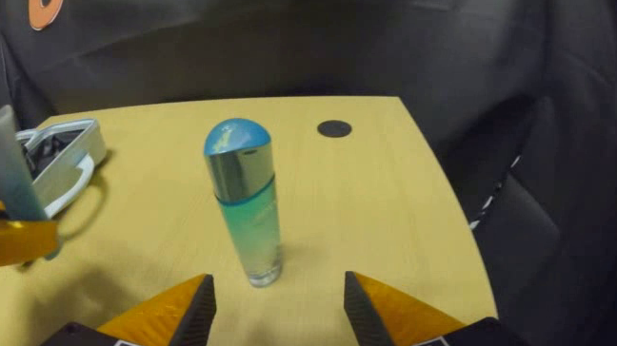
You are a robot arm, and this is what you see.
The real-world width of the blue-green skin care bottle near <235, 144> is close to 3.1 centimeters.
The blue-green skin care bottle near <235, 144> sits 14.0 centimeters from the camera.
